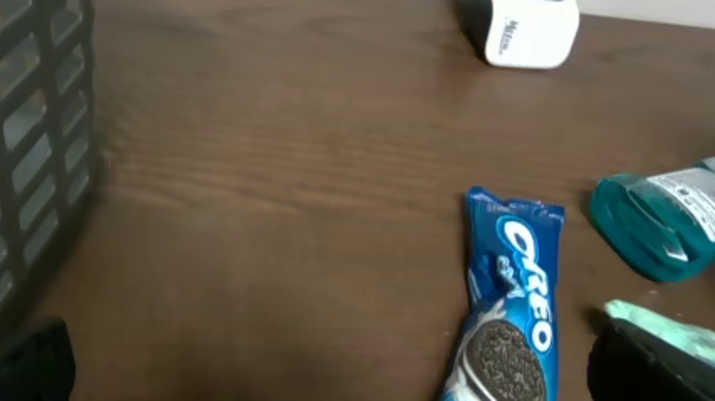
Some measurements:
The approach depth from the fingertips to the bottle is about 212mm.
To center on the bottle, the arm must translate right.
